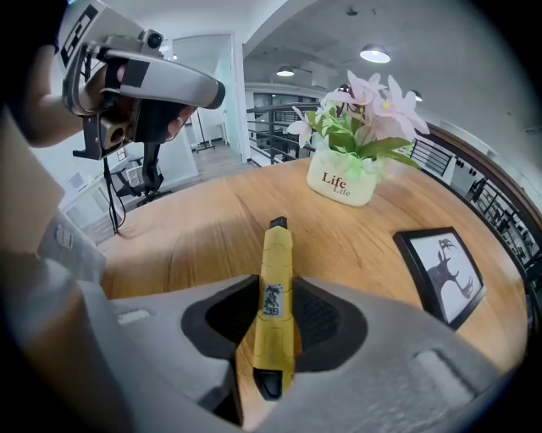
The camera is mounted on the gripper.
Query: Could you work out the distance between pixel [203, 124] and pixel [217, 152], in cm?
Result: 132.0 centimetres
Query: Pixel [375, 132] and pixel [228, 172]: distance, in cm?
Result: 238.4 centimetres
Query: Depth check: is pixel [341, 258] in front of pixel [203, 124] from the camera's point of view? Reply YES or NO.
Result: YES
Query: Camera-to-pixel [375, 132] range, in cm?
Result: 10.5 centimetres
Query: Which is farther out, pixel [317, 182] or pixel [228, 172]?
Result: pixel [228, 172]
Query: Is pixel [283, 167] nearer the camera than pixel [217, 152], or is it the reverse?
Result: pixel [283, 167]
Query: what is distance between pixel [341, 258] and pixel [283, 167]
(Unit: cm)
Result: 25.5 centimetres
